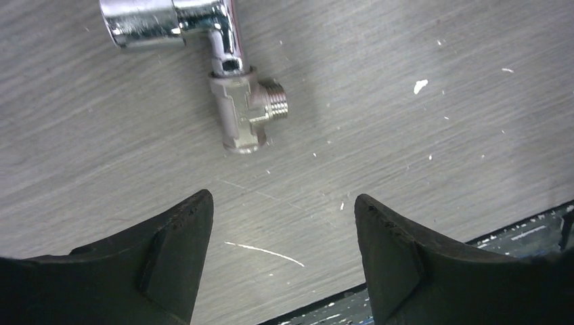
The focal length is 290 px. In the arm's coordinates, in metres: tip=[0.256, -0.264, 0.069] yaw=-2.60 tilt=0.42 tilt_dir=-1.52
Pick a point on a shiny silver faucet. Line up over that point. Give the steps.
Shiny silver faucet: at (148, 24)
Spot straight below the gripper: (266, 152)
Offset right in the image ≈ -0.052 m
Offset up in the image ≈ 0.080 m
Image right, in the arm's axes = (cos(yaw), sin(yaw)) = (cos(-2.60), sin(-2.60)) = (-0.857, -0.516)
Image up, in the arm's axes = (-sin(yaw), cos(yaw)) = (0.516, -0.857)
Move = offset right × image right + offset up × image up = -0.052 × (-0.857, -0.516) + 0.080 × (0.516, -0.857) = (0.086, -0.042) m
Goal = tip + move = (0.256, -0.264) + (0.086, -0.042) = (0.342, -0.306) m
Distance to move = √(0.086² + (-0.042)²) = 0.096 m
Lined up to begin with (within 0.02 m)? 0.096 ≥ 0.02, so no
